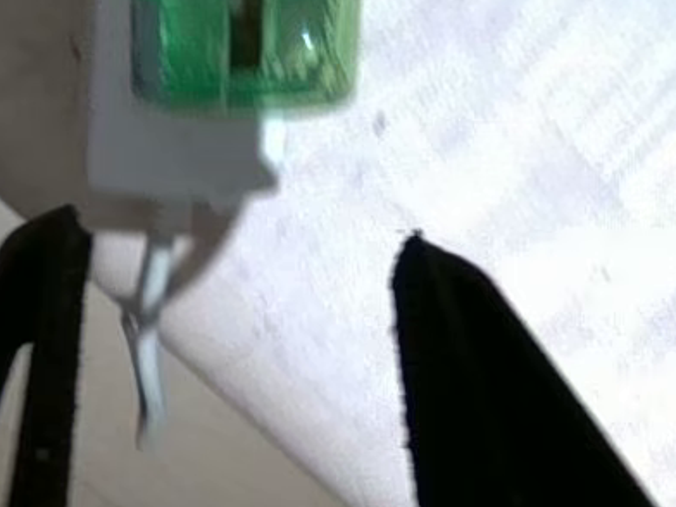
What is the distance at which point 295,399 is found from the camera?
321mm

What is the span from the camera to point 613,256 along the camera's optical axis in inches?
13.08

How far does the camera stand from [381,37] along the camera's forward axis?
295 mm

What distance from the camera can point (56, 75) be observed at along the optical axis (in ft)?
0.95

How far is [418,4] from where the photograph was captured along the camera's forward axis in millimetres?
295

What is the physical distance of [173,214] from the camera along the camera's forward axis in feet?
0.98

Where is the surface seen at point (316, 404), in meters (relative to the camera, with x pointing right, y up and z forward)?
(-0.007, -0.044, 0.323)

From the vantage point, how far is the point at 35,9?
0.28 metres

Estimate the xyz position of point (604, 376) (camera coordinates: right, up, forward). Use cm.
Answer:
(7.7, -3.7, 34.5)

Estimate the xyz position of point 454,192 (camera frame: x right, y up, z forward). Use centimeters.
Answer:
(3.0, 1.6, 31.3)

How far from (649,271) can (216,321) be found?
126 mm

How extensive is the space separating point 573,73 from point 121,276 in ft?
0.43

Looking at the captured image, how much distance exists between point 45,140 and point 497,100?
121 millimetres

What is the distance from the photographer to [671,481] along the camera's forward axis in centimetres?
36.3

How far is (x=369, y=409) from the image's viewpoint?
0.33 meters

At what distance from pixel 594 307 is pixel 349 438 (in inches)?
3.15
